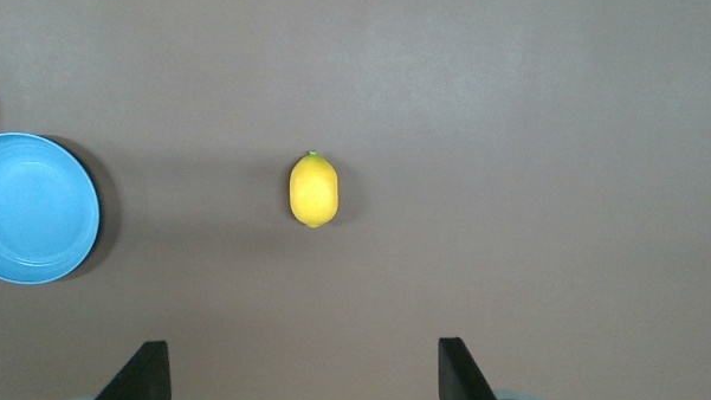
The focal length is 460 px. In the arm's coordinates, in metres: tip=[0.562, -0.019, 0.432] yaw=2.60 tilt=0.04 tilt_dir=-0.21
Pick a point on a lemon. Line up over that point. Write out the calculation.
Lemon: at (312, 175)
Spot straight below the gripper: (333, 188)
Offset right in the image ≈ -0.024 m
Offset up in the image ≈ 0.016 m
Image right, in the arm's axes = (cos(yaw), sin(yaw)) = (cos(2.60), sin(2.60)) = (-0.857, 0.516)
Image up, in the arm's axes = (-sin(yaw), cos(yaw)) = (-0.516, -0.857)
Move = offset right × image right + offset up × image up = -0.024 × (-0.857, 0.516) + 0.016 × (-0.516, -0.857) = (0.012, -0.026) m
Goal = tip + move = (0.562, -0.019) + (0.012, -0.026) = (0.574, -0.045) m
Distance to move = √(0.012² + (-0.026)²) = 0.029 m
Already lined up (within 0.02 m)? 0.029 ≥ 0.02, so no
